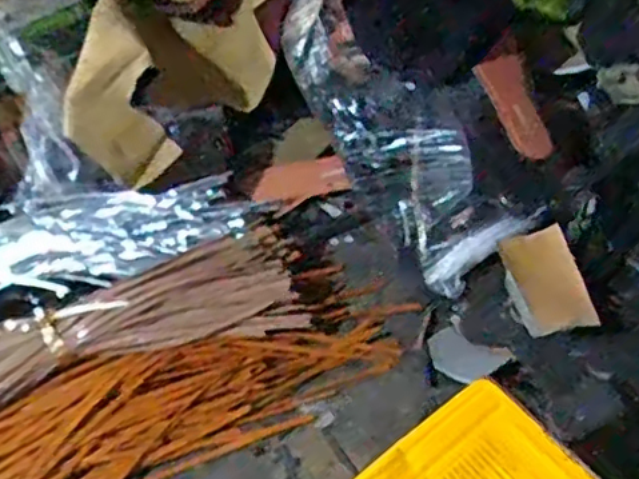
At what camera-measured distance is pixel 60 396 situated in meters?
0.866

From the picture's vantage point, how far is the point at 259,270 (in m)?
0.961

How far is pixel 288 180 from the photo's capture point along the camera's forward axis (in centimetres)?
117.8

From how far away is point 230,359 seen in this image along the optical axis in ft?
2.950

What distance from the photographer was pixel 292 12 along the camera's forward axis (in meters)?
1.082

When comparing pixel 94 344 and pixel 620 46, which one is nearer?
pixel 94 344

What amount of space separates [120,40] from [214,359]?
0.423 meters

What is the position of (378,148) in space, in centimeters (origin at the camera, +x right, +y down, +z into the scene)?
(8.0, -11.9, 101.8)

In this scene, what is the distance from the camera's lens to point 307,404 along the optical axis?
0.872 m

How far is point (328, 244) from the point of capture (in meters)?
1.071

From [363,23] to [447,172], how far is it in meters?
0.273

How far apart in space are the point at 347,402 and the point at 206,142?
0.437m

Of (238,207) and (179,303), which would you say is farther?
(238,207)

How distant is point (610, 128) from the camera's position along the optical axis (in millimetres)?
1154

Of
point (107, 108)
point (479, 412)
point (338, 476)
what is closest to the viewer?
point (479, 412)

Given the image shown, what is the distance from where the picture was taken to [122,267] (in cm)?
99.0

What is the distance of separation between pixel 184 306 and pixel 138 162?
19.7 centimetres

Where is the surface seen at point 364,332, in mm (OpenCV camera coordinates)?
(56, 115, 919)

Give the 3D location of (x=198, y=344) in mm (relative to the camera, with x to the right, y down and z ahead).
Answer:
(-140, 125, 902)

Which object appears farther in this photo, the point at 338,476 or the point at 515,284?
the point at 515,284

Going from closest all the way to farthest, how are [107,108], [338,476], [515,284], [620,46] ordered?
1. [338,476]
2. [515,284]
3. [107,108]
4. [620,46]

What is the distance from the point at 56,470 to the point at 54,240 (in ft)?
1.002

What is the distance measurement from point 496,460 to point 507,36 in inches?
27.66
